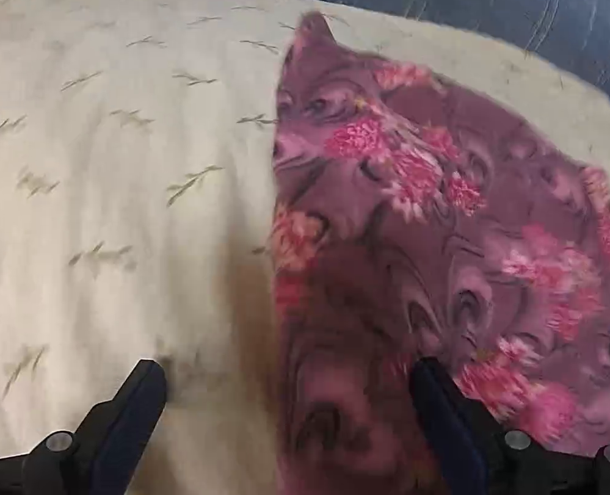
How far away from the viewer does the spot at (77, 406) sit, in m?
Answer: around 0.104 m
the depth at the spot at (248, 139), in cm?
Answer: around 16.9 cm
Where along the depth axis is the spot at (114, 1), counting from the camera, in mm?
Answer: around 231 mm
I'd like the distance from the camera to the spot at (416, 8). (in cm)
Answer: around 31.5 cm
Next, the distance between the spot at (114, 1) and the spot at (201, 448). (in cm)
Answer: around 32.0 cm
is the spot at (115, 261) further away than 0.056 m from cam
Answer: yes
